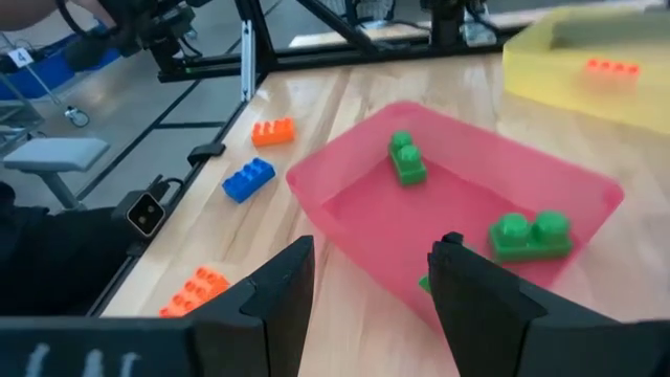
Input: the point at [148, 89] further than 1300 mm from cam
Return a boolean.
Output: true
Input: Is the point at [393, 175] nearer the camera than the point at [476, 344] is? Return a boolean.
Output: false
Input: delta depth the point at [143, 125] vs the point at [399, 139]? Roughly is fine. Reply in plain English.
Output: Around 2284 mm deeper.
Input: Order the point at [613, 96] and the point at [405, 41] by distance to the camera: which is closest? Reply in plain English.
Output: The point at [613, 96], it seems.
